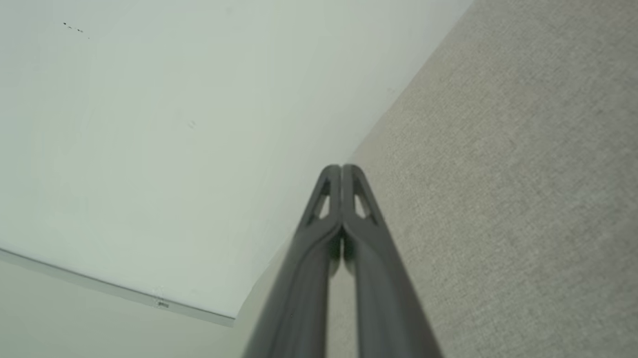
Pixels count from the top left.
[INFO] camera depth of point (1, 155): 80.6 cm
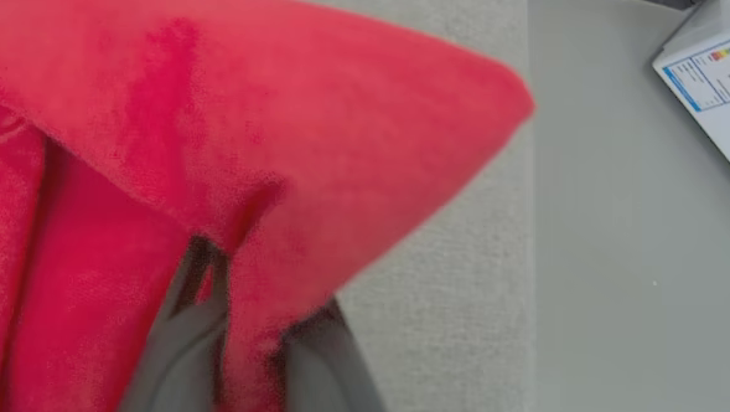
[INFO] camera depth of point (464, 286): 23.7 cm
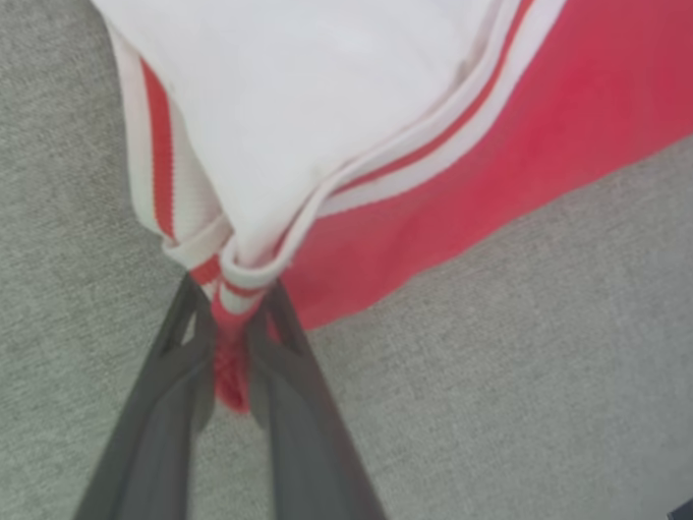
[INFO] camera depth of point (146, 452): 6.1 cm
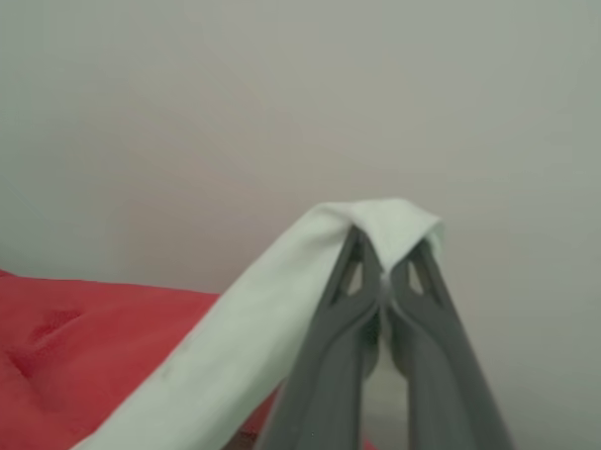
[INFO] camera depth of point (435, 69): 29.3 cm
